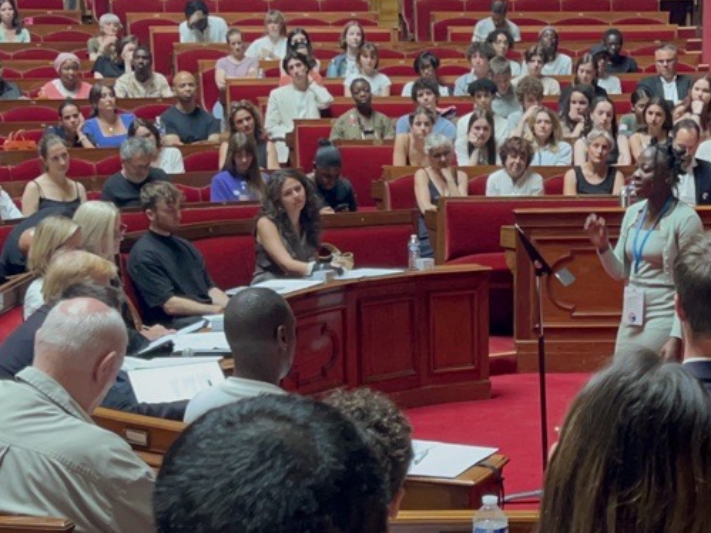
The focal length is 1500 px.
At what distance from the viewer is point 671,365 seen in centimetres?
168

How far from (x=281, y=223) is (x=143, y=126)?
1906 mm

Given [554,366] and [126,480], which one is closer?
[126,480]

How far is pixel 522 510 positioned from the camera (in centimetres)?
285

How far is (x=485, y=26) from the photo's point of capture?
40.7ft

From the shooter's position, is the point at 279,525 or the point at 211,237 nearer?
the point at 279,525

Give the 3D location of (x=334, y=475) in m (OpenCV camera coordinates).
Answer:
(-0.02, 0.16, 1.15)

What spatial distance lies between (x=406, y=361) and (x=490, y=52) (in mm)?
4722

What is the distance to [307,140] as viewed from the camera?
32.2 feet

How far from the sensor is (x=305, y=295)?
6.29 m

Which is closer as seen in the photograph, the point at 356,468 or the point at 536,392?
the point at 356,468

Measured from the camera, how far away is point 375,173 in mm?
9430

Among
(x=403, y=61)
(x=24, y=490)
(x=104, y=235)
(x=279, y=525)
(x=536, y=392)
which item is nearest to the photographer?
(x=279, y=525)

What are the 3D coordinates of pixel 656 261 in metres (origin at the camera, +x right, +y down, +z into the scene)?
(1.03, -0.02, 5.12)

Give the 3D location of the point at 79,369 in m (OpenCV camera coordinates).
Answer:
(-0.55, 0.21, 3.04)

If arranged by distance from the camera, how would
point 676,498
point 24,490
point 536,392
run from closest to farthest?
point 676,498 < point 24,490 < point 536,392

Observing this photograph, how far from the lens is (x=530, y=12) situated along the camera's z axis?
13969mm

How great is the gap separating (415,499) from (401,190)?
511 centimetres

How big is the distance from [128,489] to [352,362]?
3.88 meters

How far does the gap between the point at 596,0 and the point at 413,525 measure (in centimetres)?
1190

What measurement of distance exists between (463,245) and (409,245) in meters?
0.57

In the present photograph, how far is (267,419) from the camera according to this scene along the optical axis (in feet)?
3.89

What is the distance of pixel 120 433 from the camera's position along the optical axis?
154 inches
